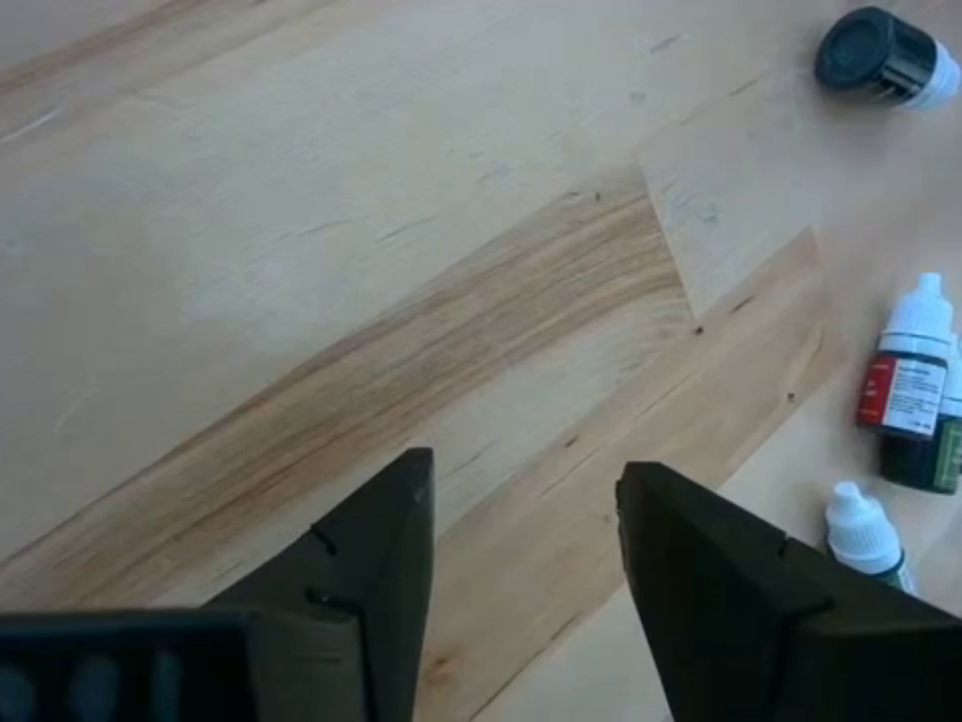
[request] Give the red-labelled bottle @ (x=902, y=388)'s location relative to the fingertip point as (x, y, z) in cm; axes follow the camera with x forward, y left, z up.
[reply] (7.1, -11.0, 1.3)
